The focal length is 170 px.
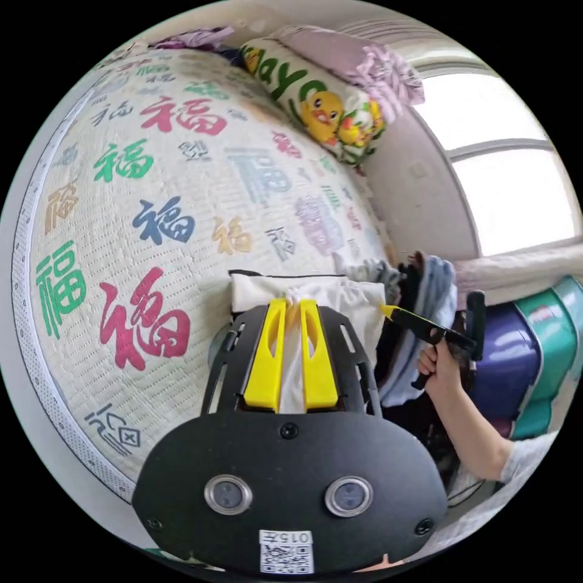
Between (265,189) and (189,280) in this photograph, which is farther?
(265,189)

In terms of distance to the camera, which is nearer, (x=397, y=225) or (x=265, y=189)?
(x=265, y=189)

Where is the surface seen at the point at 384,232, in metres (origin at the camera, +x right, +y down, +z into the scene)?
(0.515, -0.370, 0.845)

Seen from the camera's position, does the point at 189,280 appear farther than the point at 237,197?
No

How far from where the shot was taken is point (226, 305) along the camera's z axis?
8.78 inches

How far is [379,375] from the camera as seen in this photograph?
36.3 cm

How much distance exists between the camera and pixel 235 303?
0.196 m

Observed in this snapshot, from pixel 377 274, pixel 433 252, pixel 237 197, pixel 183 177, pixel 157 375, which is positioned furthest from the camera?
pixel 433 252

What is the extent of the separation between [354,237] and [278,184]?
0.329m

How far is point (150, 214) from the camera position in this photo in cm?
16.4

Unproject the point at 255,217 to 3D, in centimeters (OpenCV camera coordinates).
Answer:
(-6.6, -14.4, 28.1)

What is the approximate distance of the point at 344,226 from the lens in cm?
51.2

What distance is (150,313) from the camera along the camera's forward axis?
0.158 meters

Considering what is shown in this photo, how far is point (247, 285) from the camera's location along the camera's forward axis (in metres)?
0.207

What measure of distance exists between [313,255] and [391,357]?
295 millimetres

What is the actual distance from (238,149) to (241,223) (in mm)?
203

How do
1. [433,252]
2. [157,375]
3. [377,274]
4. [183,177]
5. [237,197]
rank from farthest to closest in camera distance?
[433,252]
[377,274]
[237,197]
[183,177]
[157,375]

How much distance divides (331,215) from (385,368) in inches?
17.42

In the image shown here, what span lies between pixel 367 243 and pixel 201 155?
62.0 centimetres

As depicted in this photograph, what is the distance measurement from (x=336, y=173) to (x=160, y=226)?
0.690 meters

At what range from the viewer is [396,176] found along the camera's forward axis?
74.1 centimetres

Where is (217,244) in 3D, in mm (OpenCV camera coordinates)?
(-110, -77, 226)

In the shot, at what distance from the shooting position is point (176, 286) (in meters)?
0.183
